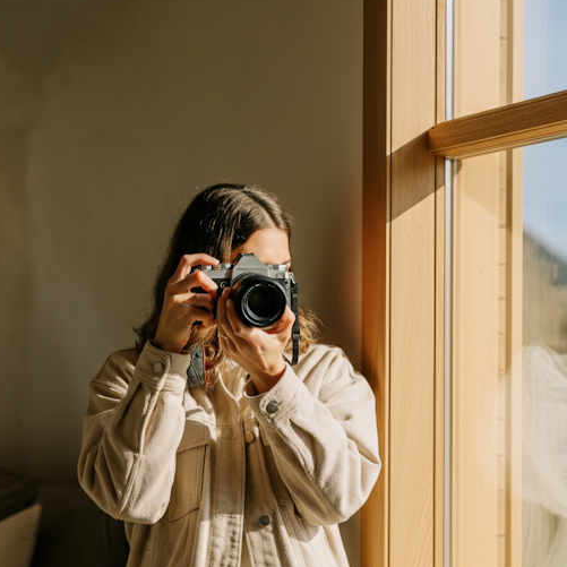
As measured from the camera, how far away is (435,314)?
4.46 ft

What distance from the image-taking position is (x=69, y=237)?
8.41ft

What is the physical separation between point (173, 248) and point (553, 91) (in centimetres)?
67

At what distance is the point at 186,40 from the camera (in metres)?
2.00

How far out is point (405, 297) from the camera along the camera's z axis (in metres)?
1.32

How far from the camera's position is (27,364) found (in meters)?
2.78

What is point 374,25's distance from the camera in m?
1.34

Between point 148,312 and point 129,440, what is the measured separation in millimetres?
989

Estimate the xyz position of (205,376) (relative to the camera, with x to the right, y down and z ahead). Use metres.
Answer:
(-0.12, 0.15, 1.19)

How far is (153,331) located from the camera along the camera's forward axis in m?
1.25

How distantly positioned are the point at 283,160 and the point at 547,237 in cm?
61

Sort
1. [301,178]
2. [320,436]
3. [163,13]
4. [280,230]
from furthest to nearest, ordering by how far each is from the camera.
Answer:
[163,13] → [301,178] → [280,230] → [320,436]

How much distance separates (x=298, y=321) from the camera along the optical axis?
1.12m

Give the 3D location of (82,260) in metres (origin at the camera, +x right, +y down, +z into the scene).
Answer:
(-0.66, -0.07, 2.48)

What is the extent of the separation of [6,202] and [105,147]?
2.08ft

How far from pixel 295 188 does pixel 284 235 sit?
12.3 inches

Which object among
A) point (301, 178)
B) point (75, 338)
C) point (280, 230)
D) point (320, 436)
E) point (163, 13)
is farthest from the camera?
point (75, 338)

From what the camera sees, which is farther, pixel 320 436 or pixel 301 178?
pixel 301 178

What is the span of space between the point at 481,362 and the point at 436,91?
492 mm

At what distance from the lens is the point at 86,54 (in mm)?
2489

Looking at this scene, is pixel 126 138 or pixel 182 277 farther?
pixel 126 138

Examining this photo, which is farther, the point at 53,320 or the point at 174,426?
the point at 53,320

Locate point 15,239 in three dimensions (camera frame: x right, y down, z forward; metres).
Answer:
(-0.99, -0.16, 2.79)
